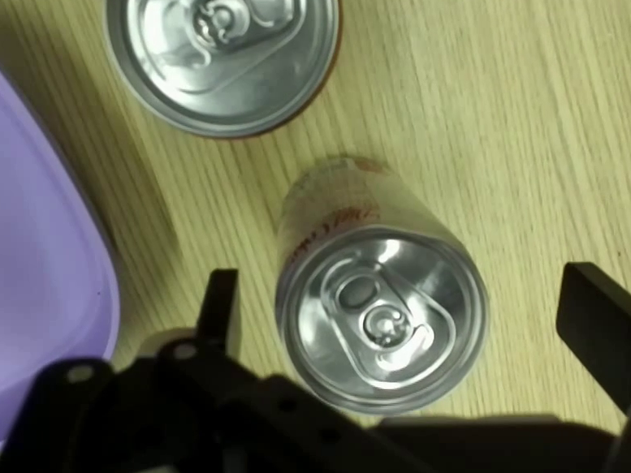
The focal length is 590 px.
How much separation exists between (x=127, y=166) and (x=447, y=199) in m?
0.136

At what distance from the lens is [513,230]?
0.853ft

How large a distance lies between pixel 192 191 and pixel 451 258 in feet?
0.434

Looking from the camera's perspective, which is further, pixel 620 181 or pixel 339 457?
pixel 620 181

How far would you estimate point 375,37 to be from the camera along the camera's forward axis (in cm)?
23.5

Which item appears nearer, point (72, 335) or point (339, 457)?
point (339, 457)

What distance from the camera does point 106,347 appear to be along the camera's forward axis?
0.763 feet

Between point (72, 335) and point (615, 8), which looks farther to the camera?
point (72, 335)

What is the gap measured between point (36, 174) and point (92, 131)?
2.9cm

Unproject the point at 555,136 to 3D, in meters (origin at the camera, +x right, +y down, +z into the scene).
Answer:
(0.099, -0.042, 0.250)

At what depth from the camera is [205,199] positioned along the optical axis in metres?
0.250

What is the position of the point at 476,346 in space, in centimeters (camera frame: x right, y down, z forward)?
(4.2, 2.9, 16.0)

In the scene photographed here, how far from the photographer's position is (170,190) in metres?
0.249

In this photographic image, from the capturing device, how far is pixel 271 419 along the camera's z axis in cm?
8.7

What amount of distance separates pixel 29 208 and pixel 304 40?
0.162m

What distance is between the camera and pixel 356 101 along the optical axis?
9.53 inches

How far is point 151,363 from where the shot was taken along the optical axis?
11.4cm

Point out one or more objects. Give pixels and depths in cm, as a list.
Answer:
- silver can [386,323]: 15.6 cm
